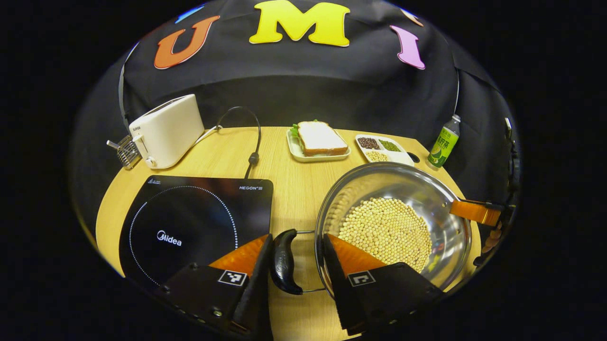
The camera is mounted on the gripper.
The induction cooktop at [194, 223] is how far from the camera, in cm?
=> It's 14.2 centimeters away.
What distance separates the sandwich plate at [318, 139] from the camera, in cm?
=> Approximately 33.0 centimeters.
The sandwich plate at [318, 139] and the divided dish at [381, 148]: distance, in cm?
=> About 16.8 centimeters.
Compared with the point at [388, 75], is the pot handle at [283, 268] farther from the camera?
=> nope
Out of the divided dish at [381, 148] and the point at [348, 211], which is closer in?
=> The point at [348, 211] is nearer.
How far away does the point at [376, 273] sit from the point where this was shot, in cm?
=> I'd say 6.2 centimeters.
